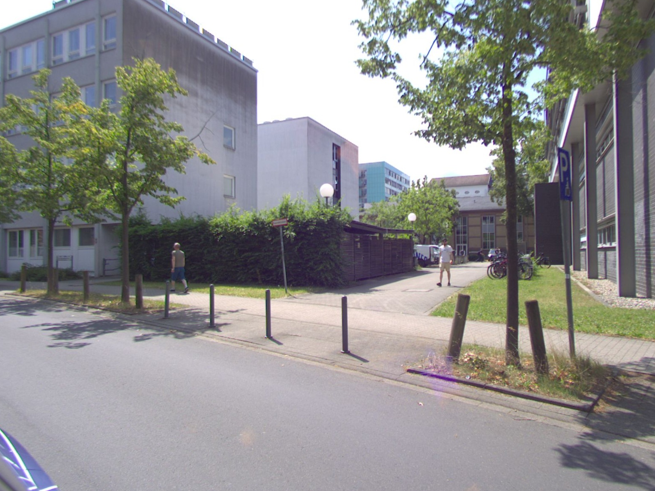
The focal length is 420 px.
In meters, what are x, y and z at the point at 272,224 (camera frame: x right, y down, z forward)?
(-2.14, -0.78, 16.69)

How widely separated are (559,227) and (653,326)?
3051cm

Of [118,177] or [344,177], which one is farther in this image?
[344,177]

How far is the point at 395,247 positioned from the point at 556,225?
18.3 metres

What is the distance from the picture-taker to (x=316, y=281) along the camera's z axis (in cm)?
1646

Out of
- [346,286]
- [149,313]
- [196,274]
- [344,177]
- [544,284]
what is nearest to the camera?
[149,313]

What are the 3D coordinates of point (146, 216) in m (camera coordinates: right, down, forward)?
(-10.41, -1.61, 24.88)

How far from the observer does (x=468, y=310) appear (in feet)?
30.9

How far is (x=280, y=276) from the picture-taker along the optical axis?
16730 millimetres

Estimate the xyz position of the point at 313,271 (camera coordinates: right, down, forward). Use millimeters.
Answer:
(-507, 963, 16114)

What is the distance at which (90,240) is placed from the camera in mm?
25120

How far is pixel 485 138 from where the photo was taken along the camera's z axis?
5.78 meters

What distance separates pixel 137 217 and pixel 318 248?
13526mm

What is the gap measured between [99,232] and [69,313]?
15.1 meters

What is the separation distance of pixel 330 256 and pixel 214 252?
5541 mm

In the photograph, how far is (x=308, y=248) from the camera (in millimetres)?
16133

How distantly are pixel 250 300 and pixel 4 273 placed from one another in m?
22.9

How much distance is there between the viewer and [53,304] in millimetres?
12591

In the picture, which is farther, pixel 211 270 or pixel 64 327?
pixel 211 270

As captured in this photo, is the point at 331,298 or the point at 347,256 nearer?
the point at 331,298

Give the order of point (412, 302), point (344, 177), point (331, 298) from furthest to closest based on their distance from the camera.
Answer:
point (344, 177) > point (331, 298) > point (412, 302)

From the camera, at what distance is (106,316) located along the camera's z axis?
10205 mm

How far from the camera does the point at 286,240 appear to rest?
631 inches
